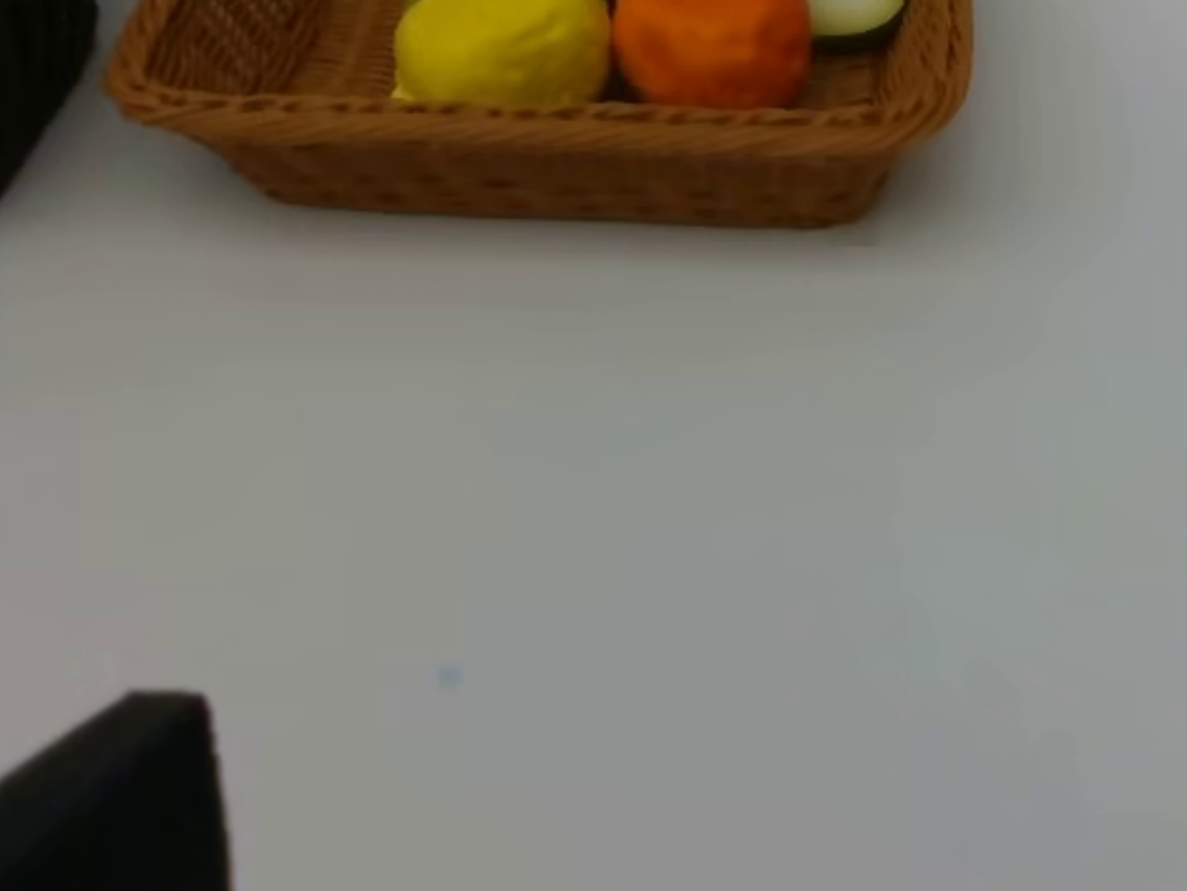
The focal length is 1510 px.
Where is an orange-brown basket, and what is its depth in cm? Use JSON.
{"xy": [559, 167], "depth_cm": 52.8}
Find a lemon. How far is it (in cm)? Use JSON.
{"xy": [501, 39], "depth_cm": 52.7}
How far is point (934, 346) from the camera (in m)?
0.52
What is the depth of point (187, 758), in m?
0.11
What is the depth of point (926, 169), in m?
0.58
